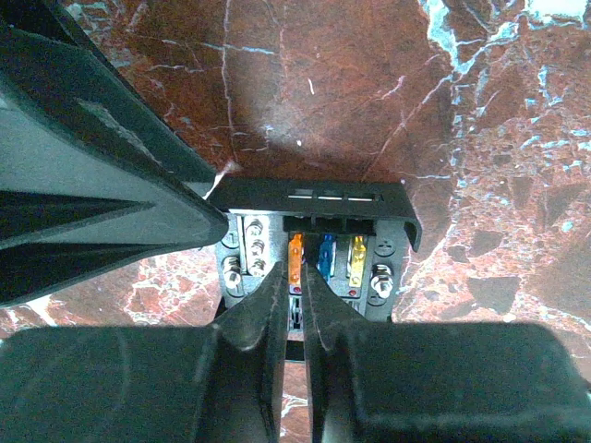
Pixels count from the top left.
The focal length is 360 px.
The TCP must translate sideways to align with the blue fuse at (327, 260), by 2 cm to the right.
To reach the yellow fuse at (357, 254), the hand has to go right.
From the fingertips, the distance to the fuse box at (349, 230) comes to 3 cm.
